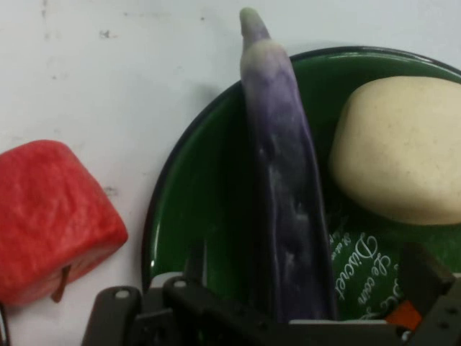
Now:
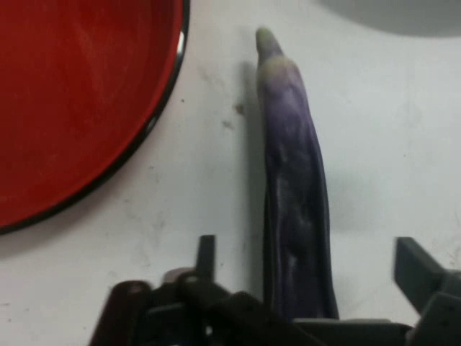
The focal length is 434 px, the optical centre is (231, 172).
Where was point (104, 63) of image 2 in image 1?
out of view
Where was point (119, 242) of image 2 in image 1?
out of view
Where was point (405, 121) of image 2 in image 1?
out of view
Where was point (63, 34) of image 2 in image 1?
out of view
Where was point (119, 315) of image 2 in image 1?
on the gripper
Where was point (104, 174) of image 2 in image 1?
out of view
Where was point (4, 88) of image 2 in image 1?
out of view
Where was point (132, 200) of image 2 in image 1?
out of view
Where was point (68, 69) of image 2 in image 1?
out of view
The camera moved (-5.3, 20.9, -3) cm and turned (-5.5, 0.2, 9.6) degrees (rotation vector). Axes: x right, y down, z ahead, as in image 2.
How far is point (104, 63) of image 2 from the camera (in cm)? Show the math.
In image 1: out of view, so can't triangulate
Estimated depth: about 25.4 cm
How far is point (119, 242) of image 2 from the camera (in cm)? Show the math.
In image 1: out of view, so can't triangulate
Estimated depth: about 24.4 cm
